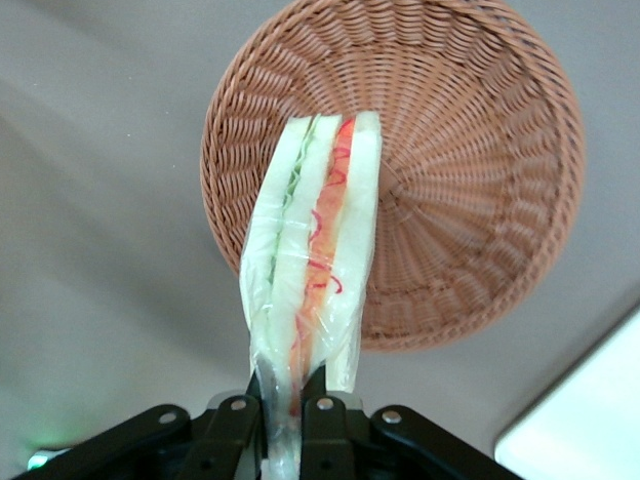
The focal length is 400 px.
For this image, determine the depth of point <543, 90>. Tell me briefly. The depth of point <543, 90> is 269 mm.
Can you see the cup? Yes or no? no
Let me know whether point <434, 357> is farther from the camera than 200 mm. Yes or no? yes
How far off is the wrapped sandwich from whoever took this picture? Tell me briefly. The wrapped sandwich is at a depth of 152 mm.
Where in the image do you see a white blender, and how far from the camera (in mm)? I'd need a view that shows the white blender, and this one doesn't.
